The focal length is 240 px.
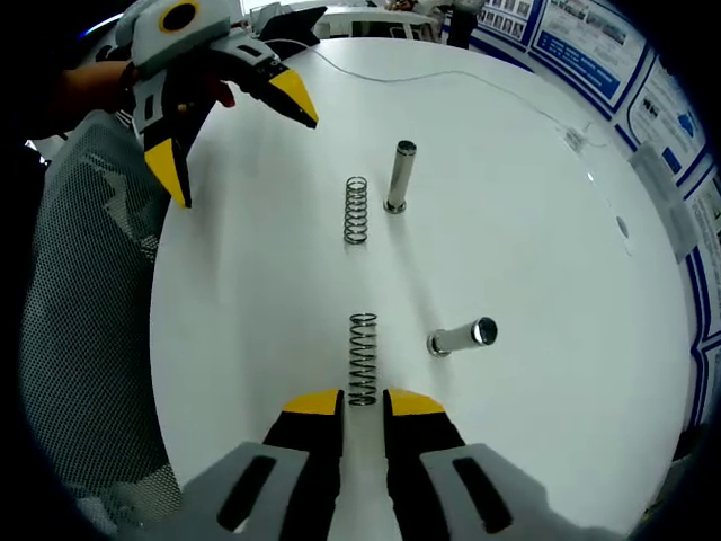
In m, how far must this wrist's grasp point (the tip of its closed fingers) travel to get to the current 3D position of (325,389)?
0.027

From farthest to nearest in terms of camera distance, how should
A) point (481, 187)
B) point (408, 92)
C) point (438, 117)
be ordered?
1. point (408, 92)
2. point (438, 117)
3. point (481, 187)

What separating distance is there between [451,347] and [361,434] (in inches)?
2.87

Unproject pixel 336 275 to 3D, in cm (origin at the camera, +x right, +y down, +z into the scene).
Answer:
(-1.8, -0.1, 15.1)

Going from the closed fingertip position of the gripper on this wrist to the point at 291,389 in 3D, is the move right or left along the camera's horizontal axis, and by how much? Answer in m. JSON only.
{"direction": "left", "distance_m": 0.048}

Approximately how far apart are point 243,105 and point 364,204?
0.264 meters

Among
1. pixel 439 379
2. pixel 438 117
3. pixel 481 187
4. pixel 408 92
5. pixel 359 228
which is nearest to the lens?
pixel 439 379

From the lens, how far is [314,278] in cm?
15.0

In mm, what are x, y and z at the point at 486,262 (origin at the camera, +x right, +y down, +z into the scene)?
(89, -12, 159)

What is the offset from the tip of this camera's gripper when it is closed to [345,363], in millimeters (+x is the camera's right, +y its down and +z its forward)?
(-15, -12, 7)

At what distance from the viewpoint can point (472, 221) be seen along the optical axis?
0.171 meters

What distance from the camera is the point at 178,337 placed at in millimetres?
131

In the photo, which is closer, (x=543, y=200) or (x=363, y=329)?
(x=363, y=329)

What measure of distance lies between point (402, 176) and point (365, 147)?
0.088 m

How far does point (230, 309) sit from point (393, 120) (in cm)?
24.1

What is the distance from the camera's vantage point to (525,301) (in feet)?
0.487

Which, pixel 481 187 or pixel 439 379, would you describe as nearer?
pixel 439 379

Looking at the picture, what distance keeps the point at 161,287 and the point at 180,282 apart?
0.080 feet

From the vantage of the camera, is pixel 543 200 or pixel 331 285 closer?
pixel 331 285

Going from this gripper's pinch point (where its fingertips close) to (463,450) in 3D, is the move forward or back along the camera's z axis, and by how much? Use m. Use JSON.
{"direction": "back", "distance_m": 0.078}

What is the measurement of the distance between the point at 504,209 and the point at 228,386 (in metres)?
0.254

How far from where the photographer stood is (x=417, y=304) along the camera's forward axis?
0.479ft

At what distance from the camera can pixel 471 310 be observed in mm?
145

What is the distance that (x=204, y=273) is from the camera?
149 millimetres

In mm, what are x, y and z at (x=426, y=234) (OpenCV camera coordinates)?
(44, -31, 164)

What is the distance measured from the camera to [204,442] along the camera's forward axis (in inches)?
4.16

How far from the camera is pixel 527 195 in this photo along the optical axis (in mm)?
187
